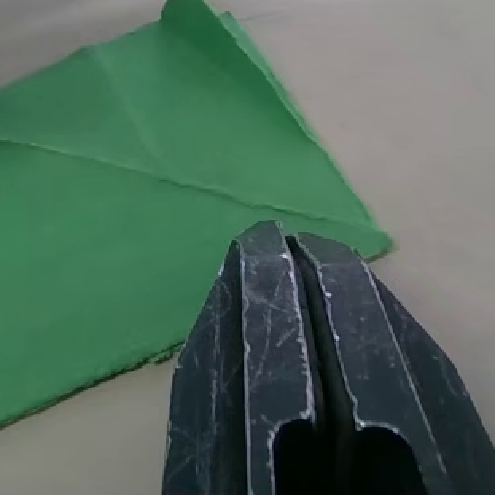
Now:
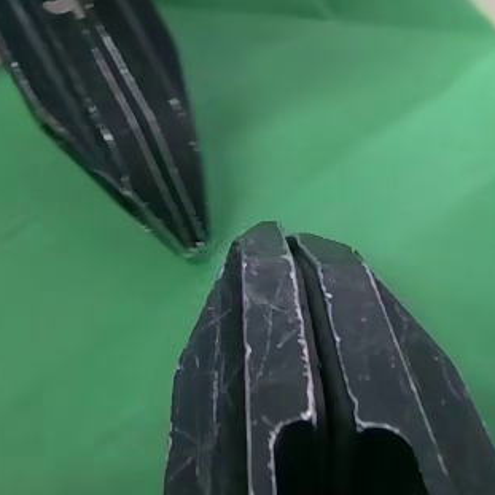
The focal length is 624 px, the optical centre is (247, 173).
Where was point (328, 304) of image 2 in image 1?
on the gripper
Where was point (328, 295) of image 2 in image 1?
on the gripper
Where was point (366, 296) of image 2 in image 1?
on the gripper
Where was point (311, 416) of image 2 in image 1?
on the gripper
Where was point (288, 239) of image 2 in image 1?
on the gripper
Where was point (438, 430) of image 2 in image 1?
on the gripper
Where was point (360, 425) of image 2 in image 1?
on the gripper
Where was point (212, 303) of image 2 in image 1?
on the gripper
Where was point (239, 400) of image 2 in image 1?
on the gripper
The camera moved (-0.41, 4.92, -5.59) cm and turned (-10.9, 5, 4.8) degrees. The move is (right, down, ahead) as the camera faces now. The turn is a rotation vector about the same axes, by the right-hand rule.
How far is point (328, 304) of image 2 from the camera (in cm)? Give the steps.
Same point in image 1: it moves with the camera, so can't triangulate
Depth by eye ≈ 7.2 cm
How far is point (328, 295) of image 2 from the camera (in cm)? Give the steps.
Same point in image 1: it moves with the camera, so can't triangulate
Depth by eye ≈ 7.3 cm
